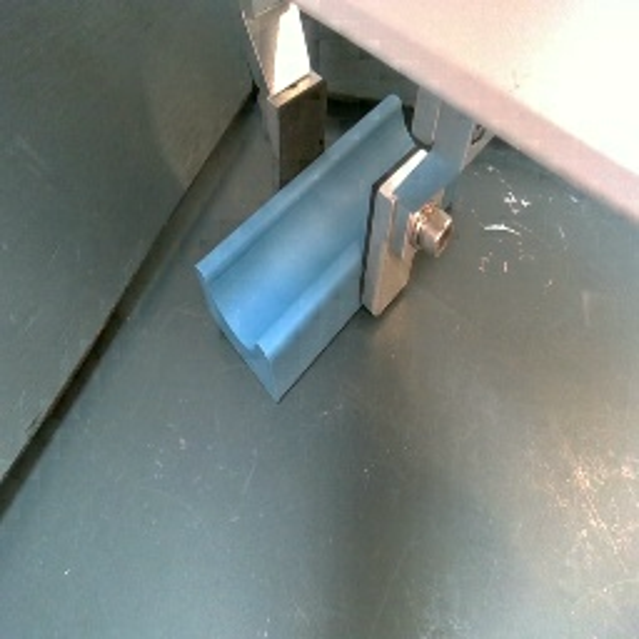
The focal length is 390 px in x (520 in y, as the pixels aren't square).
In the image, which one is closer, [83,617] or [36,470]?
[83,617]

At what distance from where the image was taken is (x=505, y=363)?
0.129 meters

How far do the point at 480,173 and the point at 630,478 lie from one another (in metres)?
0.106

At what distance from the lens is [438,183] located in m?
0.118

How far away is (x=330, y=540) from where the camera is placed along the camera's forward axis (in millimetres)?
108

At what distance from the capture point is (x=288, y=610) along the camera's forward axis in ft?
0.332

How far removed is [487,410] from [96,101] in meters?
0.166

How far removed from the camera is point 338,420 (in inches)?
4.91

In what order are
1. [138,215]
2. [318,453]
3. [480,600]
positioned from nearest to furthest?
[480,600]
[318,453]
[138,215]

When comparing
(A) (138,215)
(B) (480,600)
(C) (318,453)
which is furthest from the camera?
(A) (138,215)

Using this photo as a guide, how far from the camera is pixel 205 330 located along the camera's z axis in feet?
0.476

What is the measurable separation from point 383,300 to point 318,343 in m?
0.025

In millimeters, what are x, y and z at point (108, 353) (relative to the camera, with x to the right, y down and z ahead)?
(-75, 9, 144)

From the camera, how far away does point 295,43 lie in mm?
139

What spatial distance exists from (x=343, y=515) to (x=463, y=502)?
1.34 inches

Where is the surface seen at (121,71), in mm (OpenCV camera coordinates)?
(-78, -77, 159)

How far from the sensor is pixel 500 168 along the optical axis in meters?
0.174

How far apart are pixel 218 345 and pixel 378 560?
76 mm

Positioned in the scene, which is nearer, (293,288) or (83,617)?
(83,617)

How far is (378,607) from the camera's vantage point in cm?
10.0

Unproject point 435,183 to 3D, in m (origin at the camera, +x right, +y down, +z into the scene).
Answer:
(0.038, -0.032, 0.118)

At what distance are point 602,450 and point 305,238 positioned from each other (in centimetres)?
10.6

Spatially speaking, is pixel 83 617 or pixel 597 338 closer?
pixel 83 617
